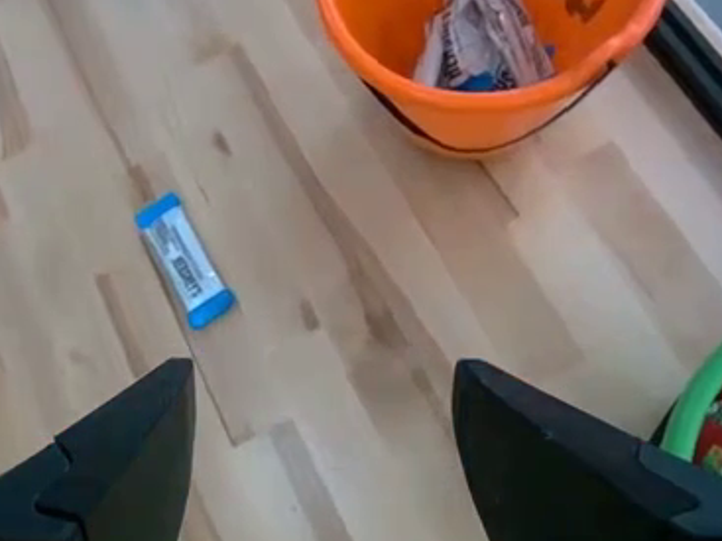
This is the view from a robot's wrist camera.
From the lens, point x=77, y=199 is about 46.7 cm away.
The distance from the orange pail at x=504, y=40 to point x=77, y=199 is 31.9 cm.
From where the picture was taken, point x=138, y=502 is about 7.3 cm away.
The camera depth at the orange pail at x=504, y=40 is 40.8 cm.
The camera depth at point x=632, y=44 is 30.3 cm.
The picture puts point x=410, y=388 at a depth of 41.0 cm.
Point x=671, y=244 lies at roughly 41.6 cm from the camera.
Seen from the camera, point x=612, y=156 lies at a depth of 43.4 cm.
